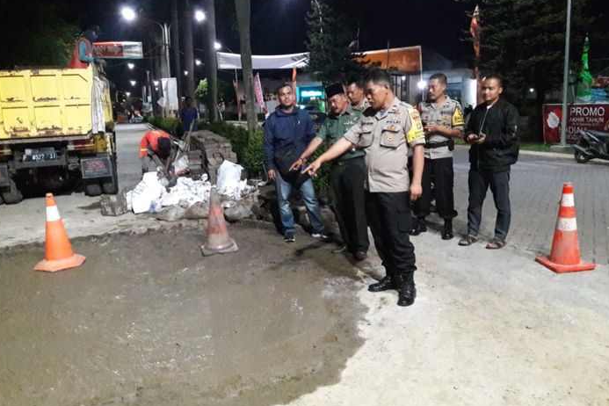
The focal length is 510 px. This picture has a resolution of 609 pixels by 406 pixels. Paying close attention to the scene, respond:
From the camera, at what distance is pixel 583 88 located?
2246 centimetres

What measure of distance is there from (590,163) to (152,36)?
3473 cm

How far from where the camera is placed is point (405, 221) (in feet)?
13.5

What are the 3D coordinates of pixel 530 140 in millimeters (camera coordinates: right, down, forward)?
(8582, -2386, 19303)

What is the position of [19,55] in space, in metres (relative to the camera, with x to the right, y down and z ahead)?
(-9.05, -4.67, 16.10)

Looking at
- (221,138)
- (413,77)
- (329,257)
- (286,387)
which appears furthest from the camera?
(413,77)

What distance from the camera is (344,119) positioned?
5.37 meters

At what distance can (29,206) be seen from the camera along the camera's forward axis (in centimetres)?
884

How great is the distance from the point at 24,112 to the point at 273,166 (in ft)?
17.2

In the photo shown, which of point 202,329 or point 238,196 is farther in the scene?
point 238,196

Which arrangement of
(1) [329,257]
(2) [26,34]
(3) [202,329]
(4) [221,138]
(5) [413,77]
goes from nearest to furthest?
(3) [202,329], (1) [329,257], (4) [221,138], (2) [26,34], (5) [413,77]

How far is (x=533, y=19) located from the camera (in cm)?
1838

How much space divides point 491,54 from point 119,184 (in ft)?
51.4

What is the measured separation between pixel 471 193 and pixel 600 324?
2.19m

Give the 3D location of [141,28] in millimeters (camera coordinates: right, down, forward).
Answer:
(-13322, -14288, 41589)

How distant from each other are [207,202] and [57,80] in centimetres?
377

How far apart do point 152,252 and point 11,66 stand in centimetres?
1329

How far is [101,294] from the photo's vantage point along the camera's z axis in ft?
15.2

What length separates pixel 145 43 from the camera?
4543 centimetres

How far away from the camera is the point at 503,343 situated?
3467 mm

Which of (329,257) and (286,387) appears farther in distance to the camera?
(329,257)

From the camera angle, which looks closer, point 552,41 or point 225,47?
point 552,41

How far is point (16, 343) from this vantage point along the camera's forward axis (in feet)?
12.3
